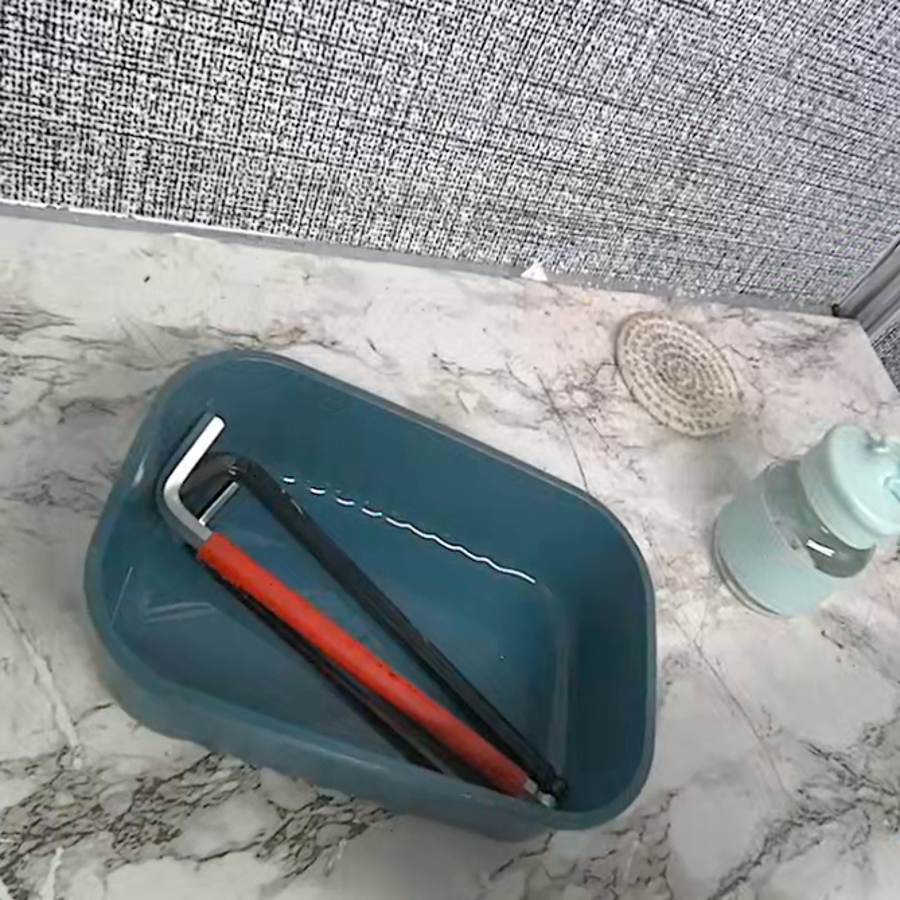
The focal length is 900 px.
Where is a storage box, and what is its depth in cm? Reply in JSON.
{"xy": [474, 583], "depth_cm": 46.9}
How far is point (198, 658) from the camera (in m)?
0.382
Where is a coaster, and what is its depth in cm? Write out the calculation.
Pixel: (677, 374)
Endpoints: (621, 320), (730, 429)
Span in the image = sqrt((730 - 621)**2 + (429 - 320)**2) = 154 px
Real span ~ 10.7 cm
Depth = focal length * real span / span in the image = 900 * 10.7 / 154 = 62.5 cm
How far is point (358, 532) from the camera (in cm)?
45.2
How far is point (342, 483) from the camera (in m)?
0.453
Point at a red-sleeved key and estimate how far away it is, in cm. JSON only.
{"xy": [347, 653], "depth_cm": 39.8}
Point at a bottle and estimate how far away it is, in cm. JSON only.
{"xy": [805, 519], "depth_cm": 51.6}
